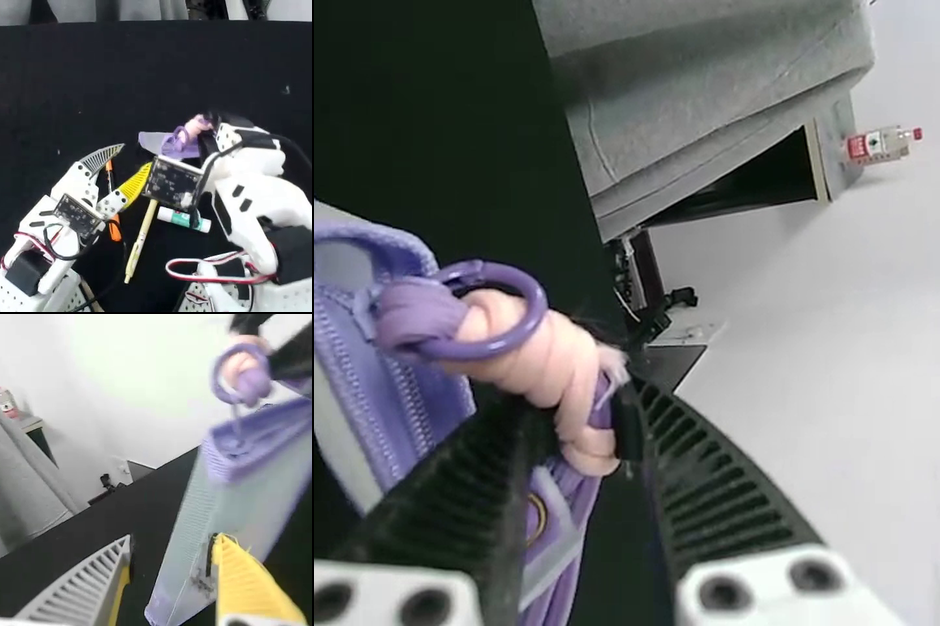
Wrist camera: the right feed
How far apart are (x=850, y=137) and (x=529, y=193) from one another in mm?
1503

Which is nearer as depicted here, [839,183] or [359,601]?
[359,601]

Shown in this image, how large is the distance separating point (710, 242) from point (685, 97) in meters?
1.195

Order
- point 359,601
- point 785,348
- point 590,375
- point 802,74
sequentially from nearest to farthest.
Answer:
point 359,601 < point 590,375 < point 802,74 < point 785,348

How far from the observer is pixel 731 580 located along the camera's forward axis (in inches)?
3.03

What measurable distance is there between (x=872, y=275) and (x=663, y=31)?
3.764ft

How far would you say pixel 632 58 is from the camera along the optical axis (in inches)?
26.21

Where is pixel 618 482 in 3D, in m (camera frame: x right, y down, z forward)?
(-0.008, 0.154, 0.537)

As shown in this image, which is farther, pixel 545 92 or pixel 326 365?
pixel 545 92

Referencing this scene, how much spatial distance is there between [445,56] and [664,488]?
0.407 meters

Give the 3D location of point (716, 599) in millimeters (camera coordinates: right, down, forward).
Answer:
(11, 36, 75)

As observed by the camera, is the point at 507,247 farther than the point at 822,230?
No

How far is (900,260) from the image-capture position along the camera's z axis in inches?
61.41

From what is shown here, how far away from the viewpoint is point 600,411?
129mm

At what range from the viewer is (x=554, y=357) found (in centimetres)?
12.1

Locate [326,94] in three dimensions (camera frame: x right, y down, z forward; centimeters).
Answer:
(-17.0, -12.4, 33.8)

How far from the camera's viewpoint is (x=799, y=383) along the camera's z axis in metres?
1.239

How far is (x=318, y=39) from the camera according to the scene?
1.108 ft

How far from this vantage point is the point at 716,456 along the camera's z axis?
106 millimetres

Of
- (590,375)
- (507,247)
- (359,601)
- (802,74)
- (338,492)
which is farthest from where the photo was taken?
(802,74)

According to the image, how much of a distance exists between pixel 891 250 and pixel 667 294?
685 millimetres

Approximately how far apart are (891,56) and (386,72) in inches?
64.97

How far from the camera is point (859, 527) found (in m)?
0.810
